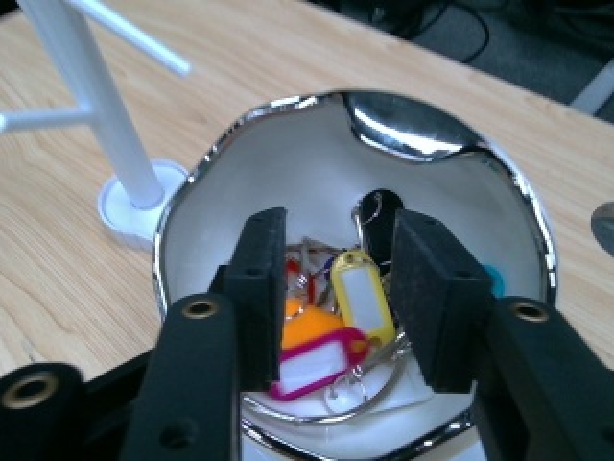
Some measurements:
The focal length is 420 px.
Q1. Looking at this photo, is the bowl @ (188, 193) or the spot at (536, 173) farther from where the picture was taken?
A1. spot at (536, 173)

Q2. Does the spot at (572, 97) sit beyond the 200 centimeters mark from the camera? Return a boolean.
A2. False

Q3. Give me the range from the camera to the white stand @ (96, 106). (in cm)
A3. 18.8

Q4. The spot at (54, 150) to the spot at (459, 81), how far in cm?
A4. 30.7

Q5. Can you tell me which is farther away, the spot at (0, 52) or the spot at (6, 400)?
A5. spot at (0, 52)

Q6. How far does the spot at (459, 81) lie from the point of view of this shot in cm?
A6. 32.2

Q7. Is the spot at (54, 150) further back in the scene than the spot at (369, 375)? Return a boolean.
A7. True

